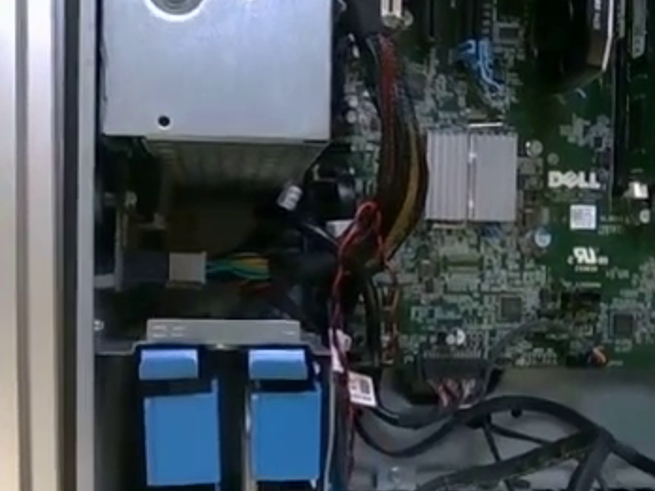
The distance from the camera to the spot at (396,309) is 35.8 centimeters.
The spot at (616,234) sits 37.6 centimeters from the camera.
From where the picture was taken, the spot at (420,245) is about 36.0 centimeters away.
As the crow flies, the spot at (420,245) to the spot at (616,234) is 10.0 centimeters.
